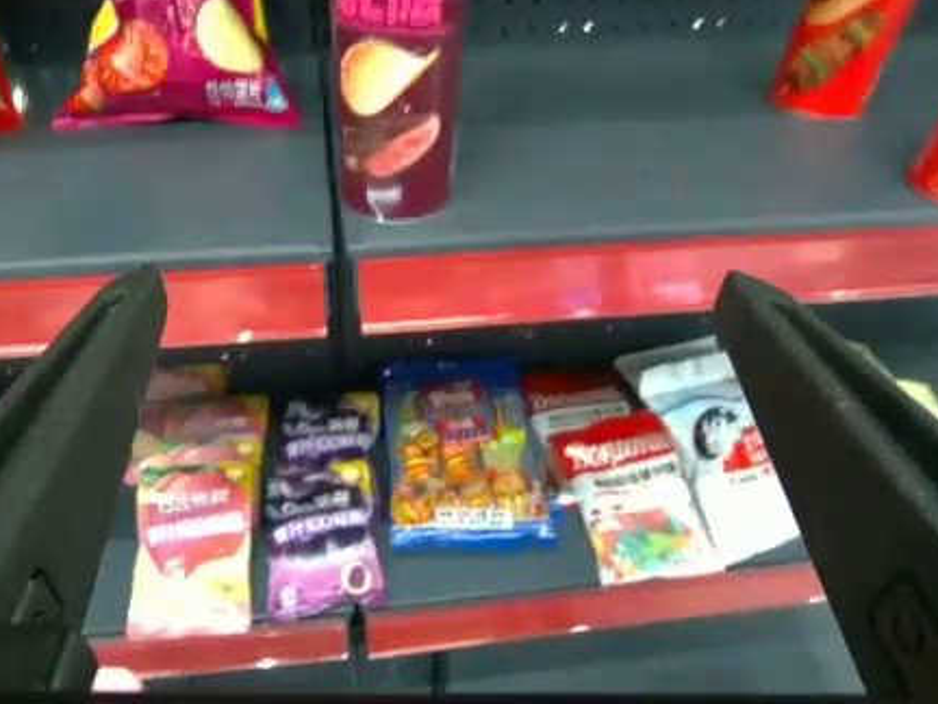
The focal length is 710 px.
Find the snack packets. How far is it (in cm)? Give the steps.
Pixel: (437, 455)
Endpoints: (389, 458), (538, 451)
Apparent size = √((538 − 389)² + (458 − 451)²) = 149 px
True size ≈ 16.1 cm
Depth = focal length × true size / apparent size = 710 × 16.1 / 149 = 76.7 cm
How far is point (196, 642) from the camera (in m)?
0.644
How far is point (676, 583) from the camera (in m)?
0.683
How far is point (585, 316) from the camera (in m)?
0.394
